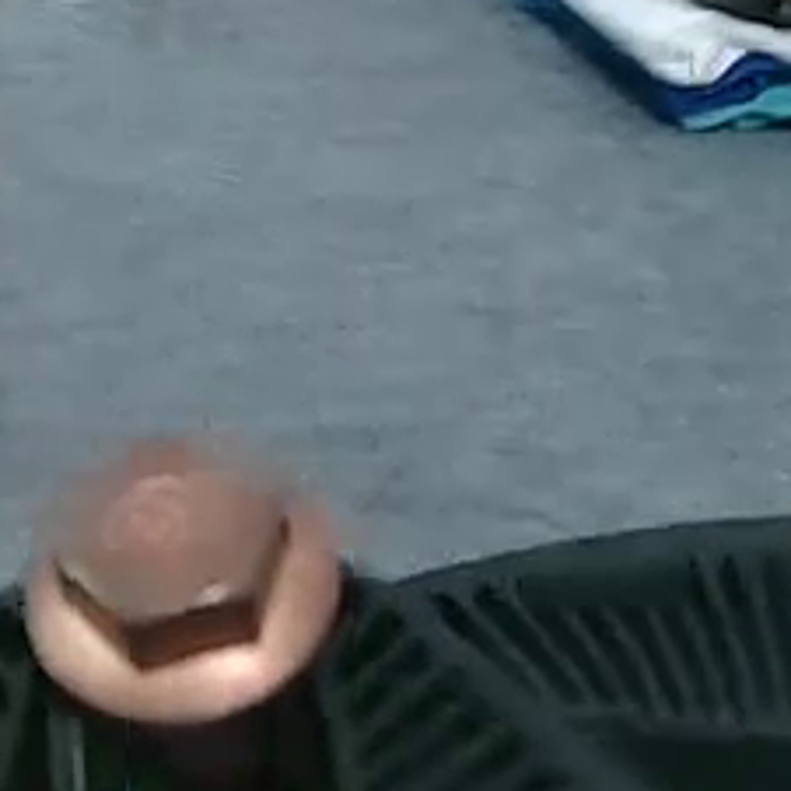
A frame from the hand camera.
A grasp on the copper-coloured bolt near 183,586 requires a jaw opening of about 2.1 cm.
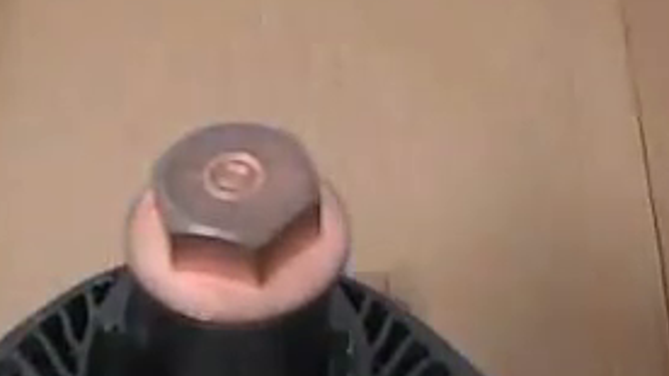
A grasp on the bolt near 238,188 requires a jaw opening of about 1.7 cm.
